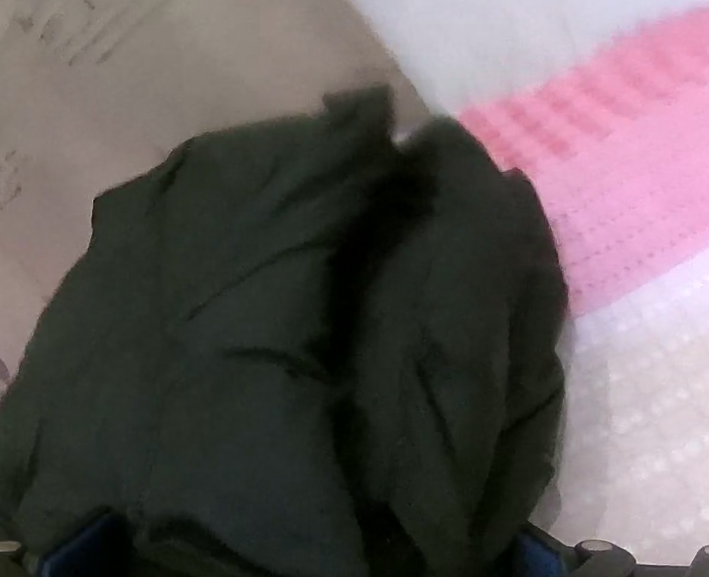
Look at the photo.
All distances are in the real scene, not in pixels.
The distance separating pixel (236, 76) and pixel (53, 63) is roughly 0.200 meters.
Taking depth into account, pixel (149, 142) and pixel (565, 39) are 0.444 meters apart.
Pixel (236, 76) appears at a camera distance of 0.548 meters.
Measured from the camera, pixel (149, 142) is 0.577 meters away.
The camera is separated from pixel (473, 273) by 0.148 meters.
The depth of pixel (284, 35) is 0.530 meters.
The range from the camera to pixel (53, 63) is 0.516 meters.
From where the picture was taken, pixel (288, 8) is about 0.518 meters away.
